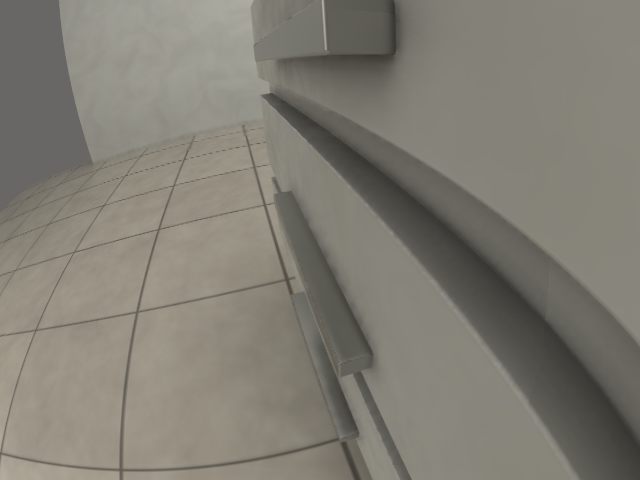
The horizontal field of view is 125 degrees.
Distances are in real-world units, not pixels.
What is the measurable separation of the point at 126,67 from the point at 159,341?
3.170 metres

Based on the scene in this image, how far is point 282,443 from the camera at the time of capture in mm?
585

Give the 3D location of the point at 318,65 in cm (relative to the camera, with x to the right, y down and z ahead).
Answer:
(-0.1, -11.7, 17.3)

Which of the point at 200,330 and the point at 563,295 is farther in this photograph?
the point at 200,330

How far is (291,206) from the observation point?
1.240ft

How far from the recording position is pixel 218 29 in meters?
2.488

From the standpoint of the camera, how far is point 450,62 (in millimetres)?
66

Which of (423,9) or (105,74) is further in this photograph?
(105,74)

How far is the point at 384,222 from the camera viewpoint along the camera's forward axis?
14.0cm

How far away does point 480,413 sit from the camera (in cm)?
8.3

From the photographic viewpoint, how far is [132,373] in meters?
0.729

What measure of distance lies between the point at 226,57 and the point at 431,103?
345.5cm

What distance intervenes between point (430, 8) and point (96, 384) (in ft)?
3.661

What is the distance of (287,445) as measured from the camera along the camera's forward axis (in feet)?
1.905

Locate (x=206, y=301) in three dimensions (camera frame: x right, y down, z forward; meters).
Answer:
(-0.409, 0.221, 0.987)

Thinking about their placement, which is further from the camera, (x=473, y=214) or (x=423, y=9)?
(x=473, y=214)

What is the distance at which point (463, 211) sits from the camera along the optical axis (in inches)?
4.77

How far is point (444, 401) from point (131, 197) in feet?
7.396

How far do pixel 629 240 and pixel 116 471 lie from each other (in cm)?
95.5

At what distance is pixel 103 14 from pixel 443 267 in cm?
390.5

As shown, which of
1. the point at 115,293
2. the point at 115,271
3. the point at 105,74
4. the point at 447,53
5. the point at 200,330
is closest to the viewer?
the point at 447,53

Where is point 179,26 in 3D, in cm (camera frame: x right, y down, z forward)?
(-151.9, -230.9, 232.5)

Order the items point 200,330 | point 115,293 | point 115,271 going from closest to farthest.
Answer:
point 200,330 < point 115,293 < point 115,271
